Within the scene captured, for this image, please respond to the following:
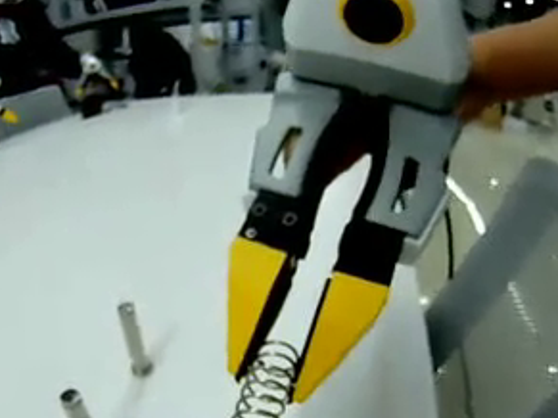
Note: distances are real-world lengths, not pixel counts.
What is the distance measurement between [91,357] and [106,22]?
7.887 ft

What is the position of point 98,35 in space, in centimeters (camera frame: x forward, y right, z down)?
(284.8, -141.1, -144.3)

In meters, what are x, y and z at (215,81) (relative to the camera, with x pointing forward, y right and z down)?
(2.095, -0.328, -0.691)

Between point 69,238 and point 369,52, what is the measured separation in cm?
44.4

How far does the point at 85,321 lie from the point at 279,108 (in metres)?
0.262

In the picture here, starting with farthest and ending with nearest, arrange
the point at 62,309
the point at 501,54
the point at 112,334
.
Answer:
the point at 62,309, the point at 112,334, the point at 501,54

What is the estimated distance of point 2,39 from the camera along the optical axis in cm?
110.0

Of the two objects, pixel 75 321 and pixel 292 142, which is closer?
pixel 292 142

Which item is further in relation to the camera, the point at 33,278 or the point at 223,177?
the point at 223,177

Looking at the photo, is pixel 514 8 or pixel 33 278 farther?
pixel 514 8

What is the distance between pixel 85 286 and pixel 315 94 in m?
0.311

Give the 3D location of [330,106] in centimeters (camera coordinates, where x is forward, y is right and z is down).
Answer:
(17.1, 2.3, -4.4)

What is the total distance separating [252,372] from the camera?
0.134 meters

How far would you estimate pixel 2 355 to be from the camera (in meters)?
0.265

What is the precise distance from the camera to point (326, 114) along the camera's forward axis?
0.169m

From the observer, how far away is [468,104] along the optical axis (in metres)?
0.219

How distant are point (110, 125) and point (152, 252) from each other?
0.893 metres

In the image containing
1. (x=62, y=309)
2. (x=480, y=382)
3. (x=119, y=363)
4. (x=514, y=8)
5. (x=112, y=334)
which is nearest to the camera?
(x=480, y=382)

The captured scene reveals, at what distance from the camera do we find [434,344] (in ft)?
1.037

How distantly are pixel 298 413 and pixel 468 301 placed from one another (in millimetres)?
162

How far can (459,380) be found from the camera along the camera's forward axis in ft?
0.873

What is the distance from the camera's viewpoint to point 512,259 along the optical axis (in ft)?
0.873

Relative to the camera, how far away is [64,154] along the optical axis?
2.869ft
